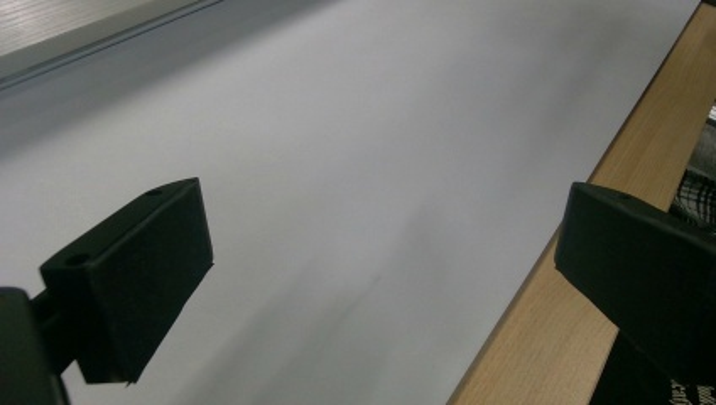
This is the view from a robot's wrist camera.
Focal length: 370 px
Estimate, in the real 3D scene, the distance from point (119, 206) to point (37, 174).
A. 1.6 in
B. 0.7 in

A

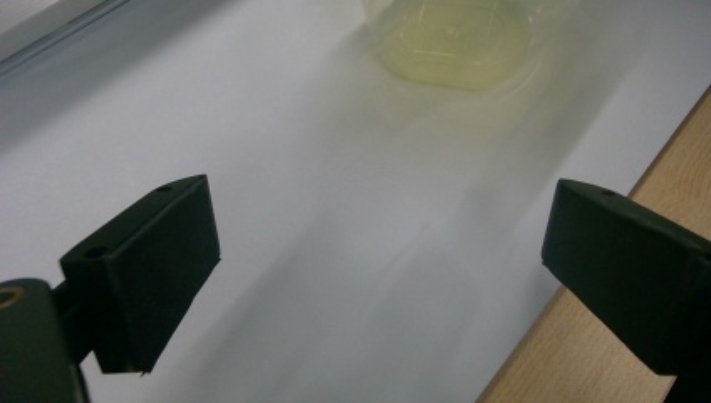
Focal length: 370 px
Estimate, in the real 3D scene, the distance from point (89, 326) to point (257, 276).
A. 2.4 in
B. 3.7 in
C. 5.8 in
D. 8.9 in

A

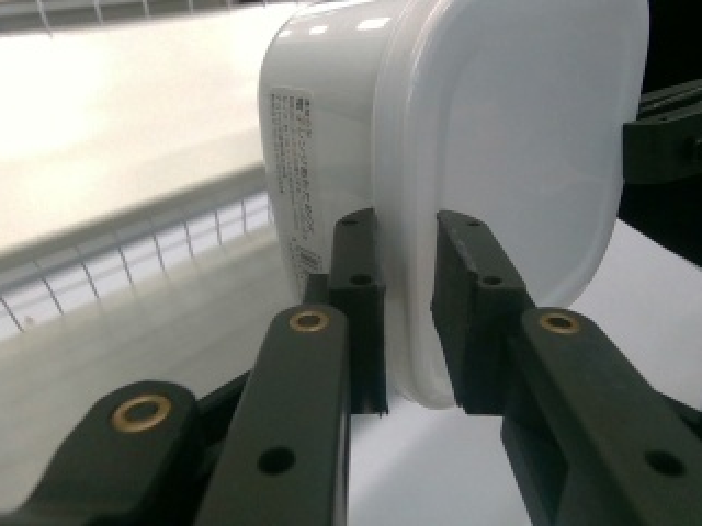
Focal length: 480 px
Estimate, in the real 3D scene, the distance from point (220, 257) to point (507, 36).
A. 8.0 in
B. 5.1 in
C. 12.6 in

C

